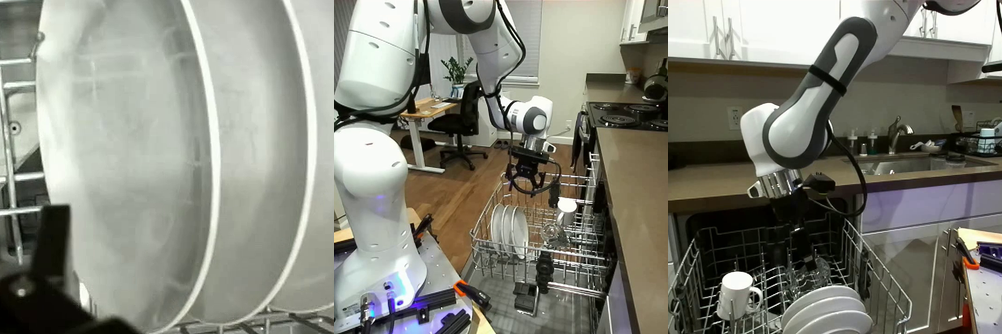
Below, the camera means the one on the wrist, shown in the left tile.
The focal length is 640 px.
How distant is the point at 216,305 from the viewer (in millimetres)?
301

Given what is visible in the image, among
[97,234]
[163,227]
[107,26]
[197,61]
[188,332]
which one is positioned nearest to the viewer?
[197,61]

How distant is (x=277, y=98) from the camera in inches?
10.14

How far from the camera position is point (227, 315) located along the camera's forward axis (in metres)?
0.294

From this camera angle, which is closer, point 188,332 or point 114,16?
point 114,16

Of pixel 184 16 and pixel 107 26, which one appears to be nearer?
pixel 184 16

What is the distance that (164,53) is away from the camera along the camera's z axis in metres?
0.260

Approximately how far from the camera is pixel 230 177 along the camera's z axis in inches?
11.40

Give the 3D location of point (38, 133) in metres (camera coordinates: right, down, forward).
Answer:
(-0.085, -0.022, 0.418)

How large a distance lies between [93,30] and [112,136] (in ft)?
0.180

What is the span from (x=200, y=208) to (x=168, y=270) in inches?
1.81

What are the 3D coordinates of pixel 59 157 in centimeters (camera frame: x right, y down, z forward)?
(-6.5, -0.6, 38.6)

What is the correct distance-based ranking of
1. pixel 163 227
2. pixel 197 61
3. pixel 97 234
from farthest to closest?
pixel 97 234
pixel 163 227
pixel 197 61

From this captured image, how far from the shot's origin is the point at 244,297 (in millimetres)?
283

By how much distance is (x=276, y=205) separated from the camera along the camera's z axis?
0.265 metres

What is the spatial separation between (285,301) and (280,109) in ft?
0.330

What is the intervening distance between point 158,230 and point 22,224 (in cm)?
15.0

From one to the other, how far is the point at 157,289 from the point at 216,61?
0.341ft

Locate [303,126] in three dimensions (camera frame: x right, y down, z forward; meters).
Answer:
(0.050, -0.015, 0.242)

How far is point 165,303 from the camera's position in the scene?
0.920 feet

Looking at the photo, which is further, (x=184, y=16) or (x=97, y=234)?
(x=97, y=234)

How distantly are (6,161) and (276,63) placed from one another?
8.58 inches

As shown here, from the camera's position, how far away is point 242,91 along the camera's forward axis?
0.274m
